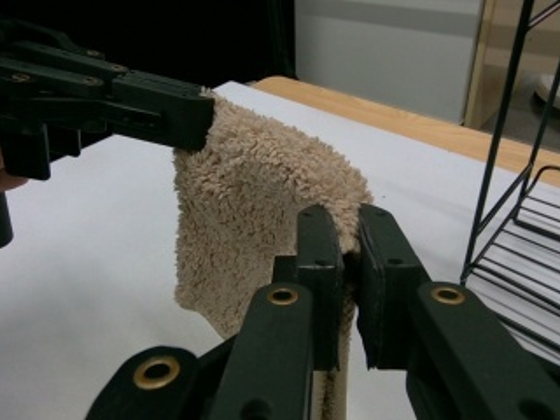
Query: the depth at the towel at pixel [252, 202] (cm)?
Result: The camera is 14.2 cm from the towel at pixel [252, 202].
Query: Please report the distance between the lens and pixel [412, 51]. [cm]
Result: About 146.1 cm.
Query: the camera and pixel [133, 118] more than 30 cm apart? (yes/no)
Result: no
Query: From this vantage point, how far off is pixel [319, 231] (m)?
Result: I'd say 0.090 m.
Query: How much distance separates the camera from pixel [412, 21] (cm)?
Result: About 140.0 cm from the camera.
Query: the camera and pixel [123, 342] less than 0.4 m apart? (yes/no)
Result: yes
